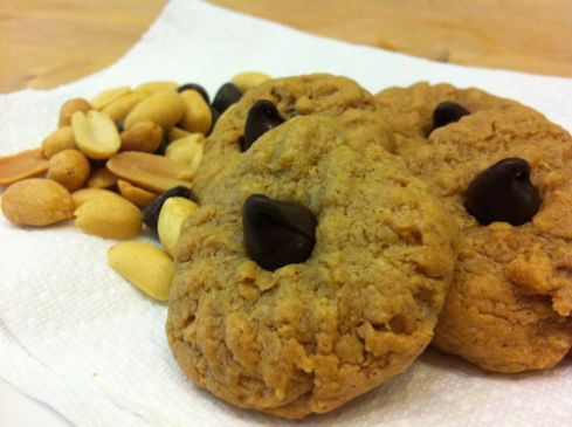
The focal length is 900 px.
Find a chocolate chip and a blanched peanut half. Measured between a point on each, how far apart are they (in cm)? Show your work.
Chocolate chip: pixel (503, 193), depth: about 13.1 cm
Blanched peanut half: pixel (150, 171), depth: about 17.1 cm
Offset in the image plane: about 5.8 cm
Depth offset = 17.1 - 13.1 = 4.0 cm
Total distance = sqrt(offset in the image plane^2 + depth offset^2) = sqrt(5.8^2 + 4.0^2) = 7.0 cm
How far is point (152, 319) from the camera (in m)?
0.146
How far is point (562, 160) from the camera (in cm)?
13.9
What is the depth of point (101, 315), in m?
0.146
